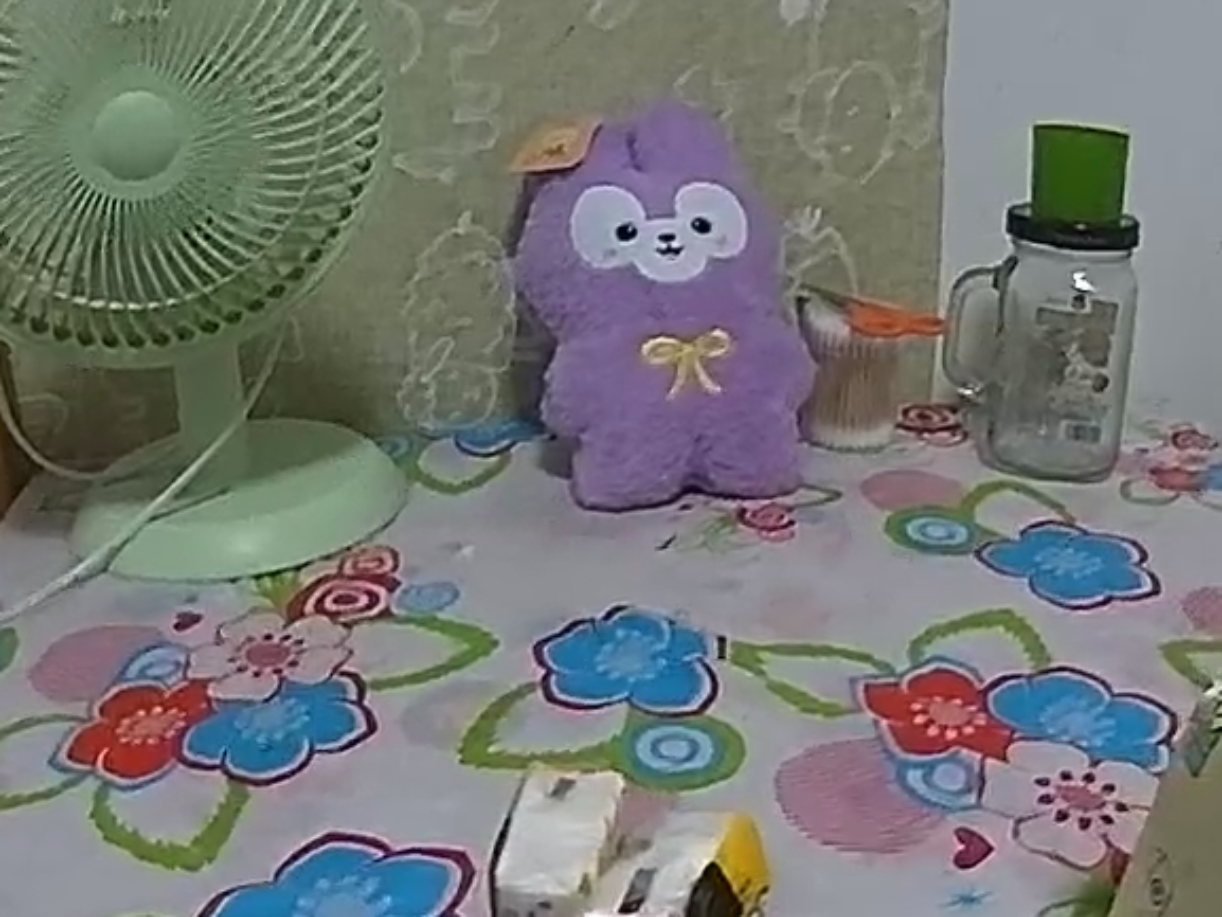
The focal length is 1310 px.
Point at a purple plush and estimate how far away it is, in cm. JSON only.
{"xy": [672, 308], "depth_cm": 63.3}
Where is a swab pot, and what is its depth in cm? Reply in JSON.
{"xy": [850, 369], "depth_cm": 69.9}
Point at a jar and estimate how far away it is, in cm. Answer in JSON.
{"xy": [1062, 329], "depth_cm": 65.0}
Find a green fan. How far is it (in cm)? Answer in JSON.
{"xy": [138, 214], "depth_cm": 46.7}
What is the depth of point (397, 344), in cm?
74.1
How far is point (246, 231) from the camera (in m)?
0.496
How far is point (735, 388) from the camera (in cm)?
63.8
